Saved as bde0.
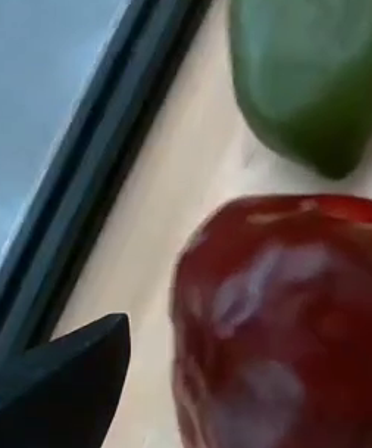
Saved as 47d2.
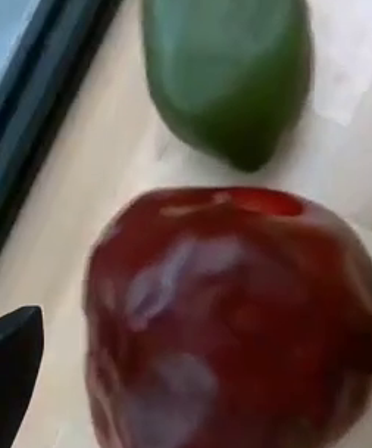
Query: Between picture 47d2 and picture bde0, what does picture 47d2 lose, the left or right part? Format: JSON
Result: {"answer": "left"}
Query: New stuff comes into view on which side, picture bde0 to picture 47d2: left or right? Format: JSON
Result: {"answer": "right"}
